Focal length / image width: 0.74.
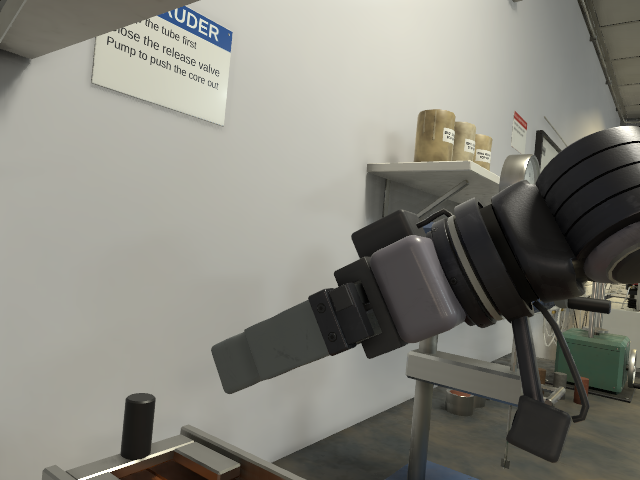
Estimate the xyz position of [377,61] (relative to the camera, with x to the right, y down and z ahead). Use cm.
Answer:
(13.1, -40.6, 109.3)

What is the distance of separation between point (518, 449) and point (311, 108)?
85.4 cm

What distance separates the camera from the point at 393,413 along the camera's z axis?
3.981 ft

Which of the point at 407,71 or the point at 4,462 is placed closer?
the point at 4,462

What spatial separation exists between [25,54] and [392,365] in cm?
104.4

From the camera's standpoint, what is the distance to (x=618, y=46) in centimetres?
338.4

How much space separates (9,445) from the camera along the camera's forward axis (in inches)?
21.00

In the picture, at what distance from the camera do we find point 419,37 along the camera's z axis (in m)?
1.249

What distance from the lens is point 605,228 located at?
20.8cm

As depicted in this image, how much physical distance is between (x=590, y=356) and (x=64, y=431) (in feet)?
5.229

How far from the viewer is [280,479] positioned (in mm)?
350

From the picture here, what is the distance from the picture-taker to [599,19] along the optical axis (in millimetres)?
3043

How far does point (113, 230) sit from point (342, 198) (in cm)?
51.7

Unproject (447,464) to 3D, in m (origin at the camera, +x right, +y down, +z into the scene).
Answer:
(0.251, 0.442, 0.947)

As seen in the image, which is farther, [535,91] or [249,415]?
[535,91]

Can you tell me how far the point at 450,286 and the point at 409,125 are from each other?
106.0cm

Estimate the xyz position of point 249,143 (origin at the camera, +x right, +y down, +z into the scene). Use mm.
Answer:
(-116, -159, 792)

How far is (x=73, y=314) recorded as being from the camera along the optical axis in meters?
0.580

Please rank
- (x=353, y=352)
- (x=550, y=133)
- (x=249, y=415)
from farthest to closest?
(x=550, y=133) > (x=353, y=352) > (x=249, y=415)

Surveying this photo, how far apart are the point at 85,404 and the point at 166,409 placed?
12.7 centimetres

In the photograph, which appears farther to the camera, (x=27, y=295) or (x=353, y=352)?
(x=353, y=352)

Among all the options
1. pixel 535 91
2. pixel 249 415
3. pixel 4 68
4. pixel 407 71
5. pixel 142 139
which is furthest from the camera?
pixel 535 91

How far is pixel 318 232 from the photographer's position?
96.1 centimetres
